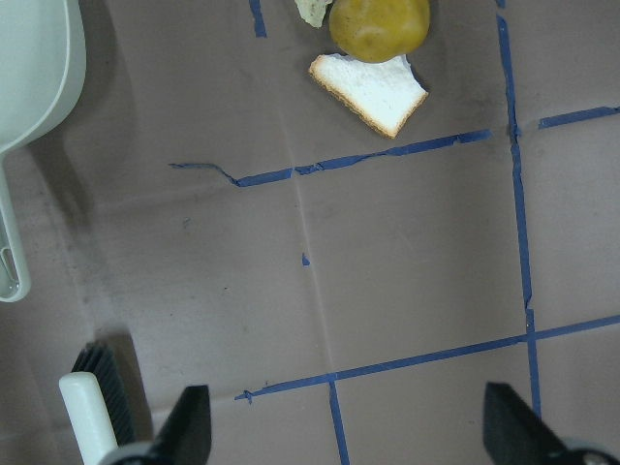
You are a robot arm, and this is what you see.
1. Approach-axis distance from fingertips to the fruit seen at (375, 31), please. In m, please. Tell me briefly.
Close to 0.259 m.
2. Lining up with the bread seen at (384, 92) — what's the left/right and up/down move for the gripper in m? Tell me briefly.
About 0.058 m to the right and 0.163 m up.
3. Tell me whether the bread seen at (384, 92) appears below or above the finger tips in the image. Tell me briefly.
The bread seen at (384, 92) appears above the finger tips in the image.
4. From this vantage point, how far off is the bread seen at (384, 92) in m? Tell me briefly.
Roughly 0.443 m.
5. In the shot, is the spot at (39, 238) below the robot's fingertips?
No.
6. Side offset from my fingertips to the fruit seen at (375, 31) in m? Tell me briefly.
Should be 0.043 m to the right.
